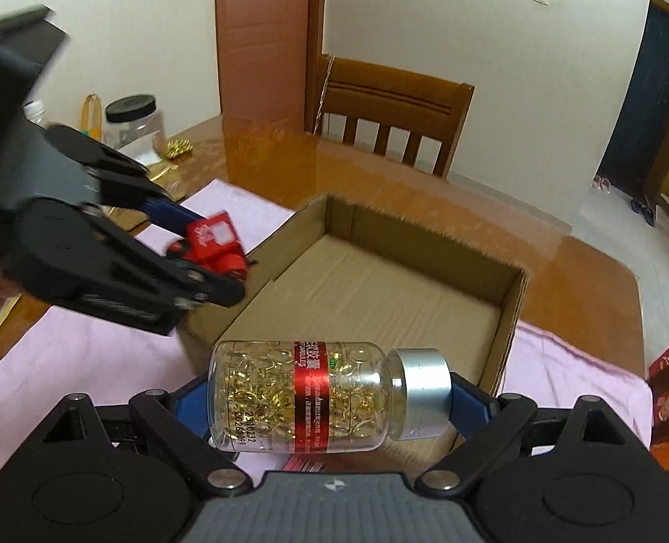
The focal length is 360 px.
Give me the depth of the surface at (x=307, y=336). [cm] 34.5
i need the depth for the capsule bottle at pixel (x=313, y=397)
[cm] 10.9
